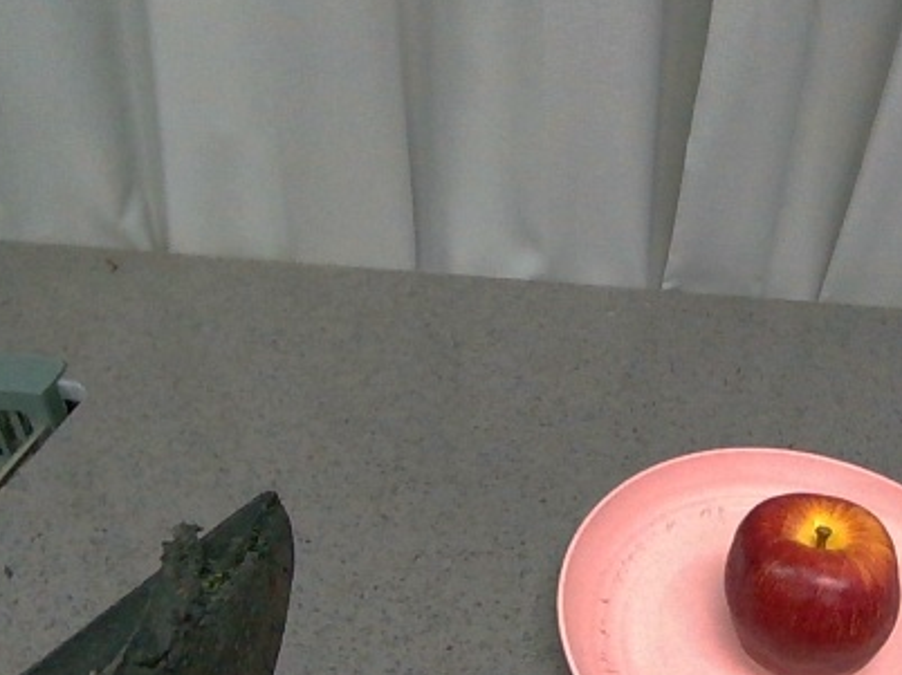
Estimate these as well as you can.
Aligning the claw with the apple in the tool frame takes 9 cm right and 20 cm down.
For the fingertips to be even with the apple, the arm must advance 20 cm.
